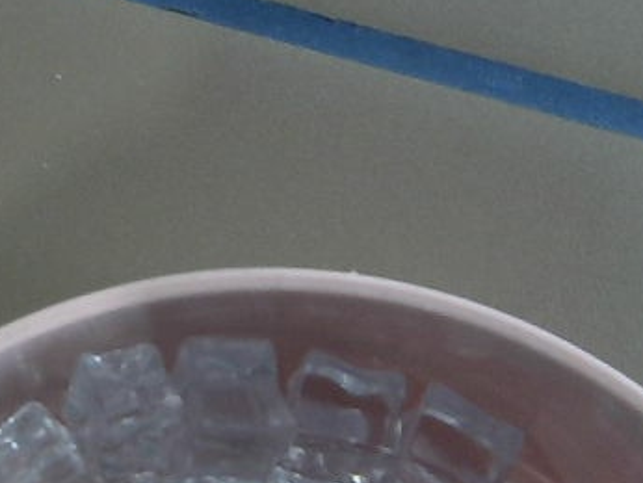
1. How broad is the ice at x=227, y=378 (cm)?
2.1 cm
2. How much distance separates the camera from the ice at x=227, y=378 (cm)?
18.2 cm
